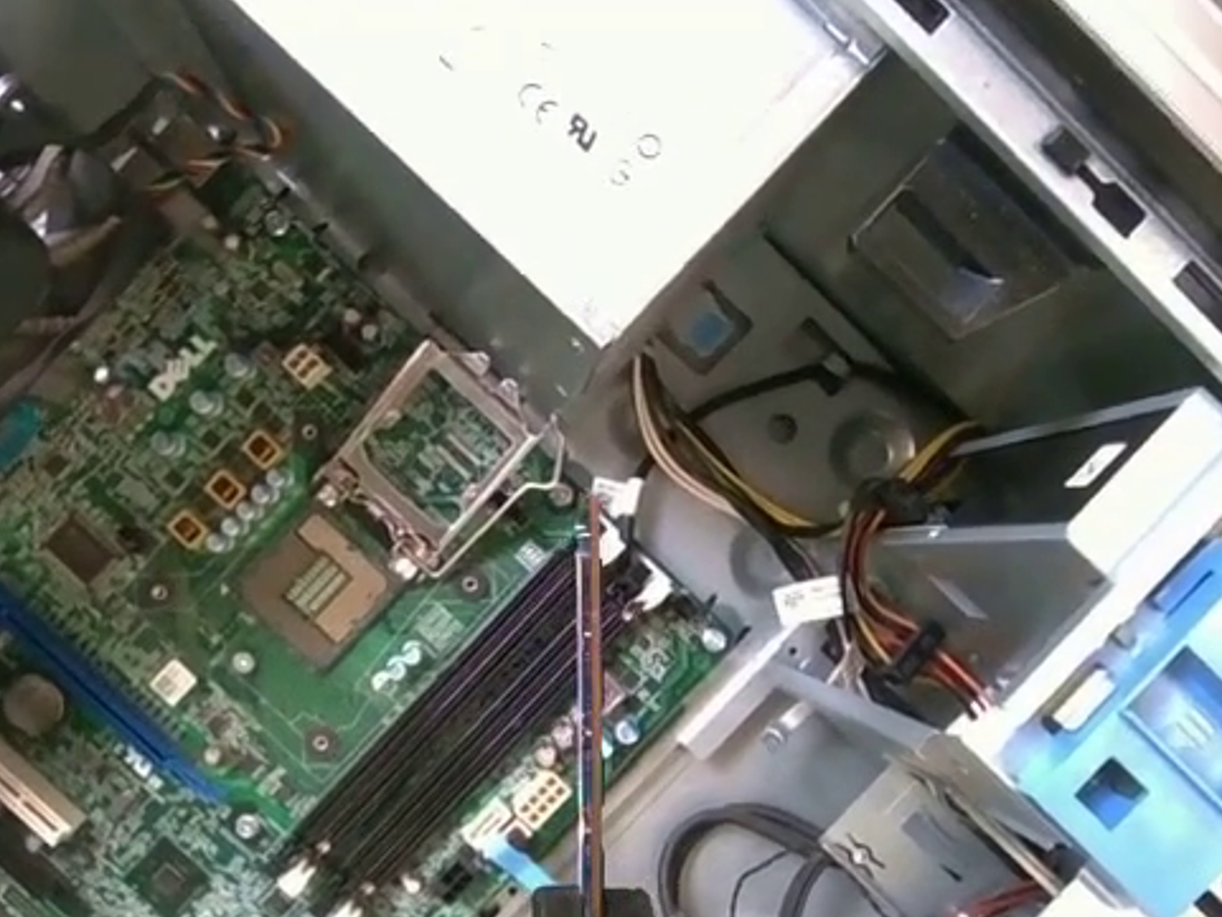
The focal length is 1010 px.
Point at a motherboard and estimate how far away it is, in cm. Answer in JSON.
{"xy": [212, 661], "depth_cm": 34.3}
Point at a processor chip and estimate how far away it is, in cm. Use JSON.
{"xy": [313, 585], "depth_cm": 34.1}
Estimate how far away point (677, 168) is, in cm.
19.6
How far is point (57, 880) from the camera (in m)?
0.34
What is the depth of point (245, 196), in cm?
33.2
